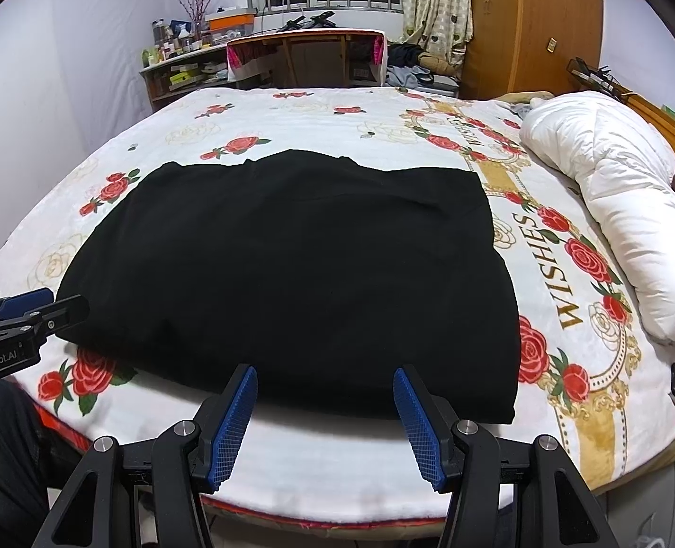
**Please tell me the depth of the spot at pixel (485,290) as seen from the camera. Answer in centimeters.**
23.8 centimeters.

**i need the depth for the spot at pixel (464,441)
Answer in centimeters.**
6.4 centimeters.

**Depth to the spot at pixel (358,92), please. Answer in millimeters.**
1069 millimeters.

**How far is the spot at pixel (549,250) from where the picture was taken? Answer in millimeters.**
411 millimeters.

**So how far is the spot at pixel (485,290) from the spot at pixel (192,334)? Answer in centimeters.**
25.5 centimeters.

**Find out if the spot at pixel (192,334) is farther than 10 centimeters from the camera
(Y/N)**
Y.

